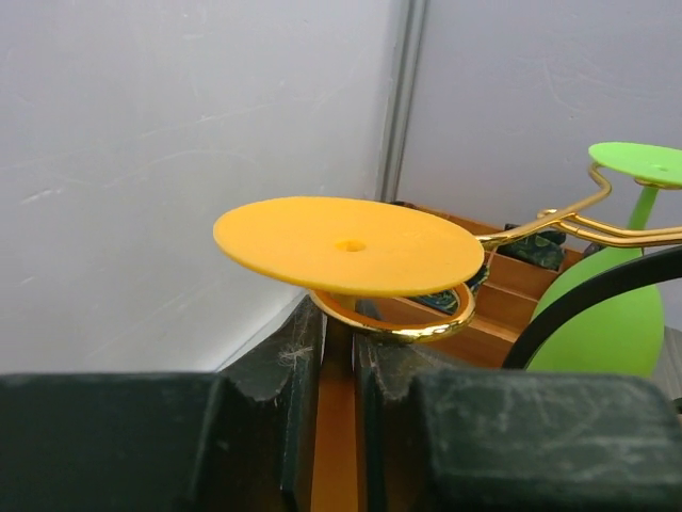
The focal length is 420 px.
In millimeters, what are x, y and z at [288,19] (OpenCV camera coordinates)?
(-46, -205, 358)

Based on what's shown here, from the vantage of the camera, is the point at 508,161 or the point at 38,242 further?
the point at 508,161

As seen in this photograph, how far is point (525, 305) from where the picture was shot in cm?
47.7

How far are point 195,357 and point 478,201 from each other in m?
0.47

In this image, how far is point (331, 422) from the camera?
0.373ft

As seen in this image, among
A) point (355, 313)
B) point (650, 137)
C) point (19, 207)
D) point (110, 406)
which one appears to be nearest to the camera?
point (110, 406)

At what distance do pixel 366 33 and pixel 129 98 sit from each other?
12.94 inches

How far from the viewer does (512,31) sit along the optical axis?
0.53 metres

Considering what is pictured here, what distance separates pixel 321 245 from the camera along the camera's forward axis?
113 millimetres

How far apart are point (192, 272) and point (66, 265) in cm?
11.0

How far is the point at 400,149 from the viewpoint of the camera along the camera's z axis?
25.81 inches

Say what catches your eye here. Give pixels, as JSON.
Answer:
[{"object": "orange wine glass", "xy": [346, 244]}]

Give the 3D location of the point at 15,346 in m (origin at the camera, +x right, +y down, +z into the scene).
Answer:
(-0.186, 0.050, 0.237)

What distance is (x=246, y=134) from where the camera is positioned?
35.9 centimetres

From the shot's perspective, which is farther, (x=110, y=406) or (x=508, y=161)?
(x=508, y=161)

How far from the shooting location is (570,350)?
26.0cm

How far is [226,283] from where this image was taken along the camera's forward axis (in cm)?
39.9

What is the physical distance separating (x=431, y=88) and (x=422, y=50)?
0.05 m
